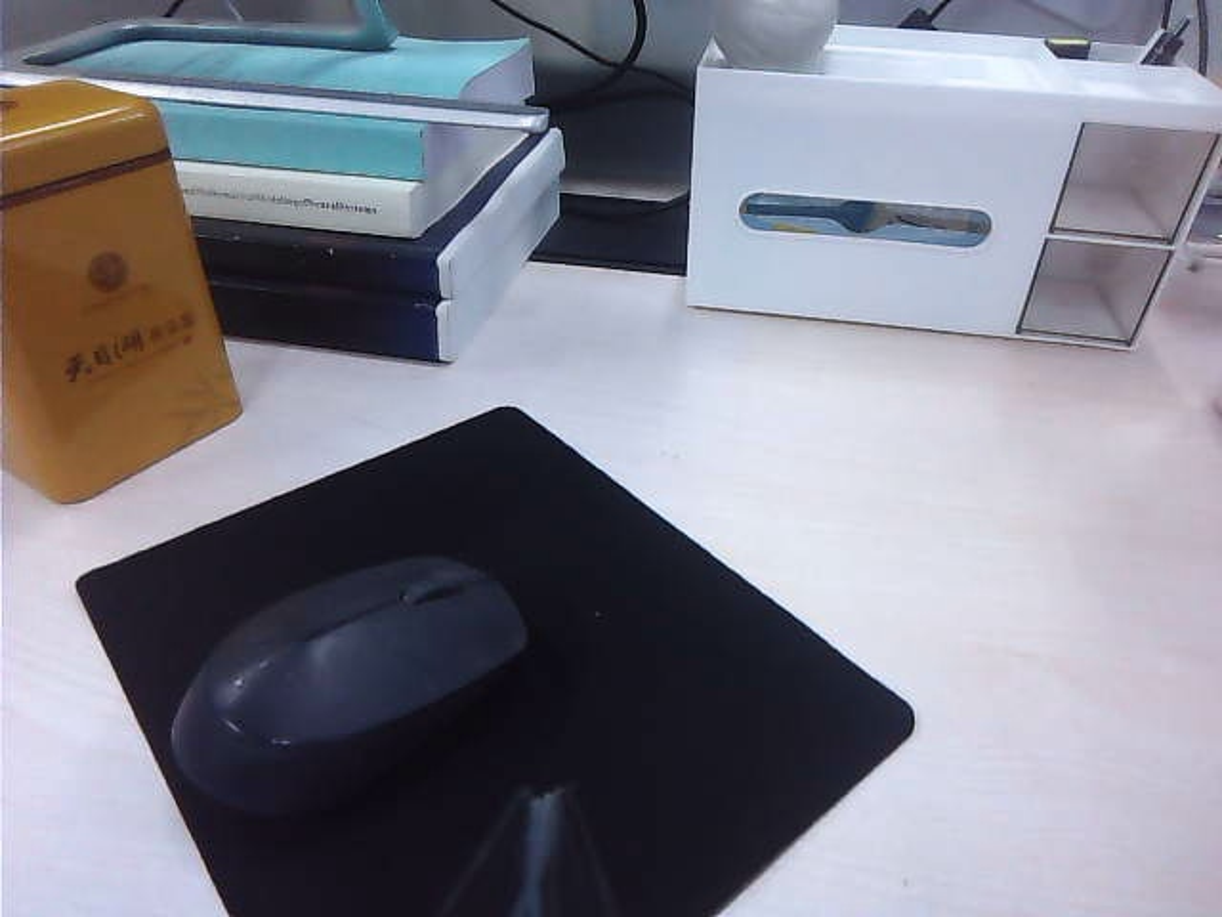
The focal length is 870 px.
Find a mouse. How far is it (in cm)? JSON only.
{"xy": [333, 682], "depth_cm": 22.6}
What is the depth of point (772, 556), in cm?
31.9
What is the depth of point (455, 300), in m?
0.42
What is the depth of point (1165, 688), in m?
0.27
